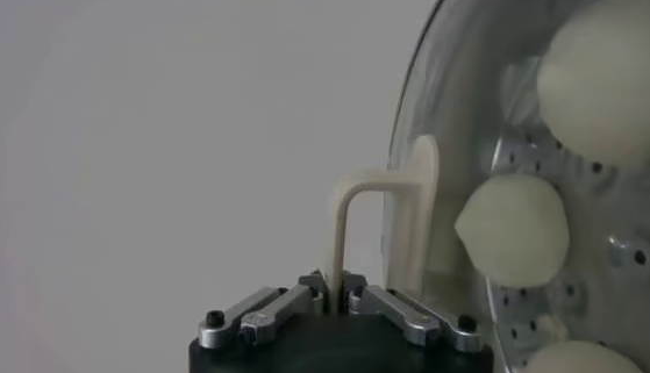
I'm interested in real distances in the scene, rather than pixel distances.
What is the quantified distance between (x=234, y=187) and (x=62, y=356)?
359 millimetres

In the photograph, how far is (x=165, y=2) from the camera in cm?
44.4

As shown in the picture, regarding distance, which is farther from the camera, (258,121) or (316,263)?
(316,263)

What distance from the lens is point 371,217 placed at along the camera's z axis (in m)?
0.54

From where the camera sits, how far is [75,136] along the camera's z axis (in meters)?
0.49

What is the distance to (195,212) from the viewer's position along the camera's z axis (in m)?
0.51

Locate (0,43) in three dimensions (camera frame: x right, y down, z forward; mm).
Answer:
(-404, -178, 460)

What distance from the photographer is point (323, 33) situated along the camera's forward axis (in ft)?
1.53

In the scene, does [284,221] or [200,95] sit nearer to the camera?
[200,95]

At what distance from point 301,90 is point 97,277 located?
383 millimetres

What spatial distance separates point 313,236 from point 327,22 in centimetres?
27.9

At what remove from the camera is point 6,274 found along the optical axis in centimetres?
51.5

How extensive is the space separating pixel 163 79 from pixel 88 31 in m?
0.11

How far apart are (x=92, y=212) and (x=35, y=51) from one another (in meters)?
0.21

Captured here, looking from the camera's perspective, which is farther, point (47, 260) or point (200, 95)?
point (47, 260)

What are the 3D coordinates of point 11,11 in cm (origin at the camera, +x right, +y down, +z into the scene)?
(-38.4, -21.4, 45.2)

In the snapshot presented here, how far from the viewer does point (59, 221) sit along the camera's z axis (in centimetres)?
50.6

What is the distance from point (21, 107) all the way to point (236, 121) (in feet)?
0.91

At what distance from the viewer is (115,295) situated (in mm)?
530

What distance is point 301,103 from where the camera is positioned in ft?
1.60

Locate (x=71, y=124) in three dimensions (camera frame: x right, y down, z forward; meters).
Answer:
(-0.329, -0.080, 0.483)
